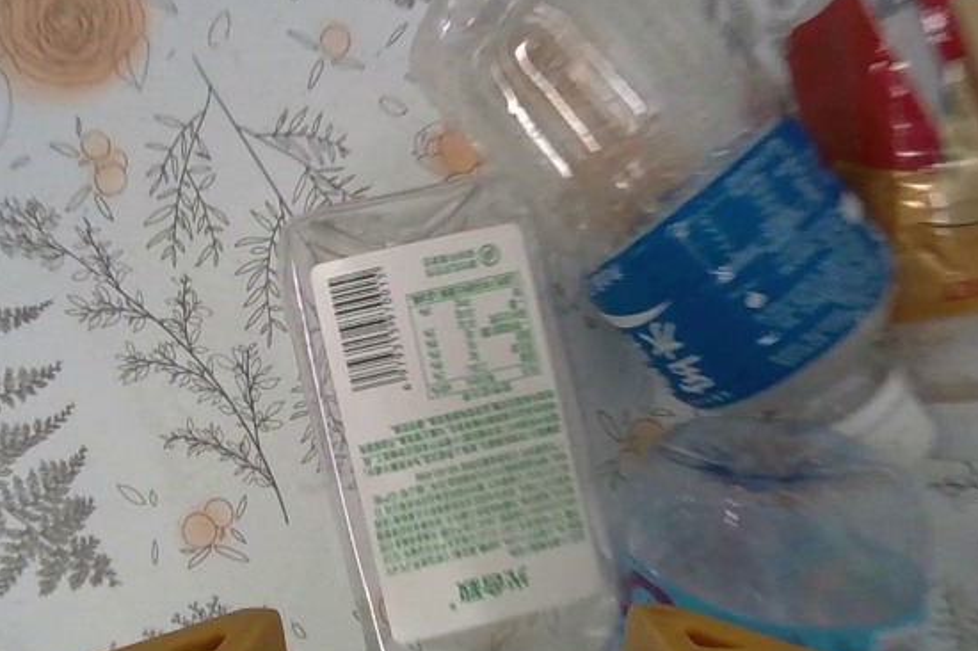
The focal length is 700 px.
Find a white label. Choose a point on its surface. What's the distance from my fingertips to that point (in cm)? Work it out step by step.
Where the fingertips would meet: pixel (454, 641), depth ≈ 9.4 cm
White label: pixel (438, 353), depth ≈ 16.8 cm
Ahead = object depth − fingertip depth = 16.8 − 9.4 = 7.4 cm
Right of the fingertips ≈ -0.3 cm
Down from the fingertips ≈ -4.2 cm
Total distance = √(ahead² + right² + down²) = √(7.4² + (-0.3)² + (-4.2)²) = 8.5 cm
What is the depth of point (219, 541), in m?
0.204
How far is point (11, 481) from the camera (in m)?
0.200
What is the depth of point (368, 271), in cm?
16.6
